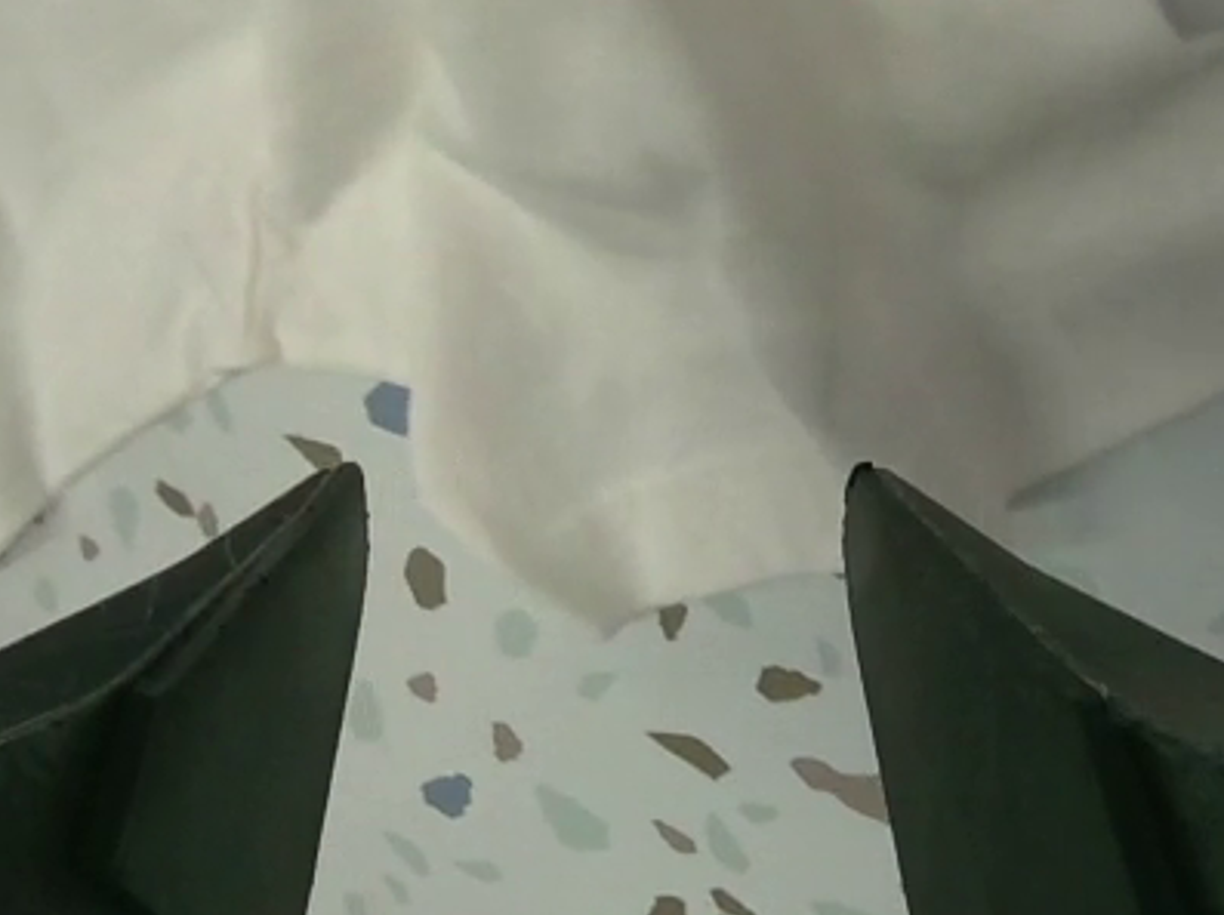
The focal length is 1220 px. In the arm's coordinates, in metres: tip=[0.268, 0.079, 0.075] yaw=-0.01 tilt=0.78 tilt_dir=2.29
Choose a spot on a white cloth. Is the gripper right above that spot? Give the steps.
White cloth: pixel (886, 155)
Spot straight below the gripper: (818, 351)
Offset right in the image ~ 0.010 m
Offset up in the image ~ 0.034 m
Image right, in the arm's axes = (cos(yaw), sin(yaw)) = (cos(-0.01), sin(-0.01)) = (1.000, -0.010)
Image up, in the arm's axes = (-sin(yaw), cos(yaw)) = (0.010, 1.000)
Move = offset right * image right + offset up * image up = 0.010 * (1.000, -0.010) + 0.034 * (0.010, 1.000) = (0.010, 0.034) m
Goal = tip + move = (0.268, 0.079) + (0.010, 0.034) = (0.278, 0.113) m
Length of the move = sqrt(0.010**2 + 0.034**2) = 0.035 m
Lined up (within 0.02 m)? 0.035 >= 0.02, so no
